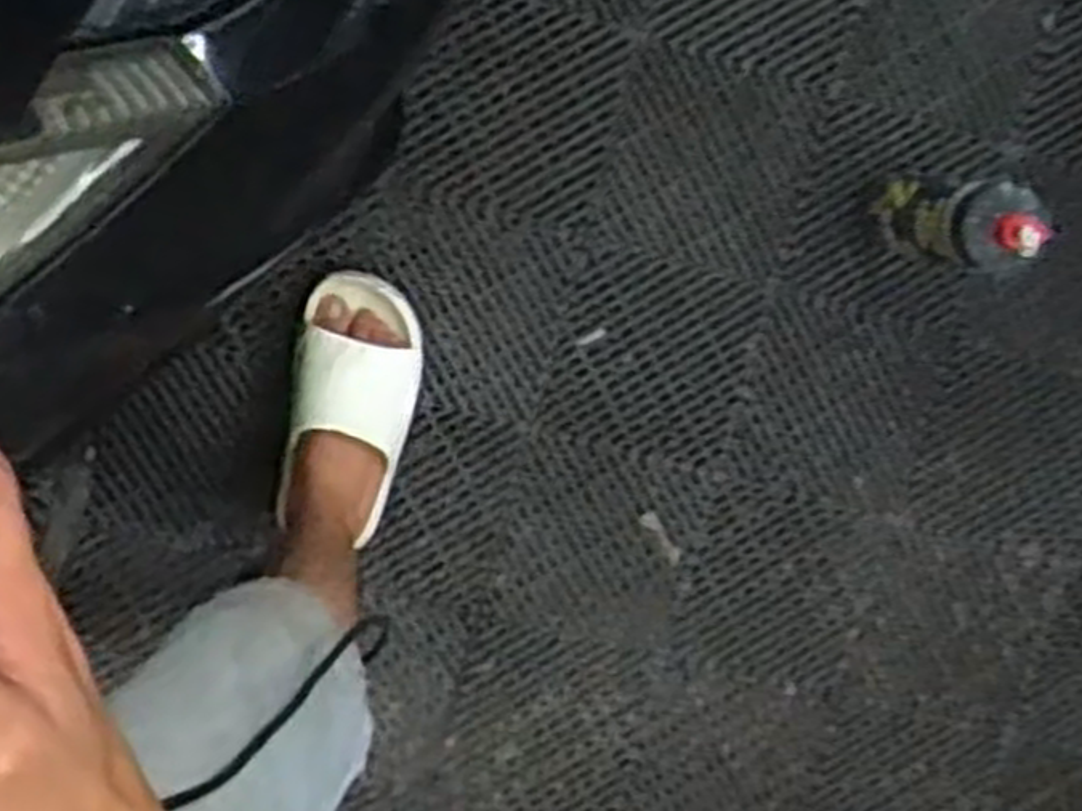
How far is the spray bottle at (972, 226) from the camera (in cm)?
113.1
